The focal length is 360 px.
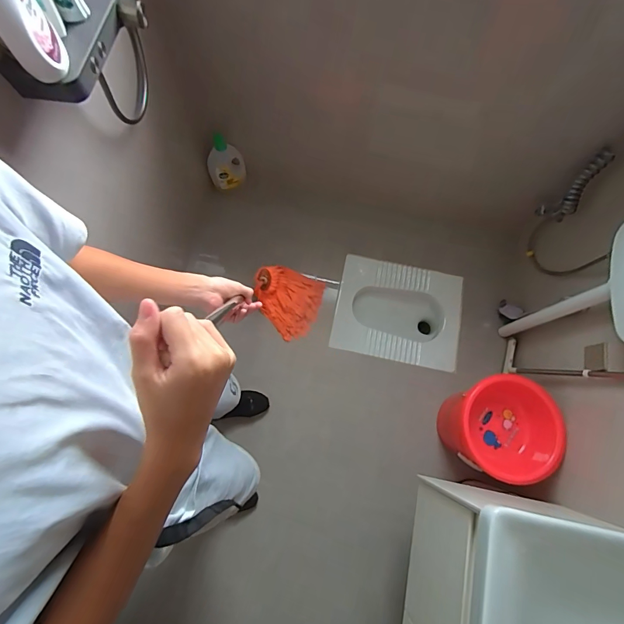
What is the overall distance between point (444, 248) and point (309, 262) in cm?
68.6

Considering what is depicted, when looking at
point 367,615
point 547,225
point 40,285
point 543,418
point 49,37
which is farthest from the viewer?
point 547,225

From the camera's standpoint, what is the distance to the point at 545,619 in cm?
89.0

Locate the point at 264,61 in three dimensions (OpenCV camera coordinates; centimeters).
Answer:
(-19.0, -100.2, 145.4)

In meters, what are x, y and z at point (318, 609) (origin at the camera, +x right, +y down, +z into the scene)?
(0.024, 1.173, 1.438)

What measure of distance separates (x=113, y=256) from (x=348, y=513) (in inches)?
54.89

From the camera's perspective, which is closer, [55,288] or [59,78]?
[55,288]

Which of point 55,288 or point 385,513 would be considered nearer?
point 55,288

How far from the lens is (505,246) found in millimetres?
1647

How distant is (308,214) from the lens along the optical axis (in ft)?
6.289

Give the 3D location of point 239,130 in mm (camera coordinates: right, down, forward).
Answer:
(-315, -792, 1590)

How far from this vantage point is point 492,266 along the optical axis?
168.6cm

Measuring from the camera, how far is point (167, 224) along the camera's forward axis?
176.5 centimetres

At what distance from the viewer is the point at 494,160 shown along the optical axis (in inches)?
62.37

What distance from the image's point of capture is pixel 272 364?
1.564 metres

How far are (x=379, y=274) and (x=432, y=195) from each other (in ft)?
1.531

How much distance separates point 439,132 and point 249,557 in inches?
80.63

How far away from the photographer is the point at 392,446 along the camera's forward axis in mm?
1471

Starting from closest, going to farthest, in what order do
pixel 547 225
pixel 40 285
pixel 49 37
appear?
pixel 40 285 → pixel 49 37 → pixel 547 225

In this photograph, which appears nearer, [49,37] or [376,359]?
[49,37]

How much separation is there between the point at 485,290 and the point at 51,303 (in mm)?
1735

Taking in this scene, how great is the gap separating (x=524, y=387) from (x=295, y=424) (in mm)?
886

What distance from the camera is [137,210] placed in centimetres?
168.0
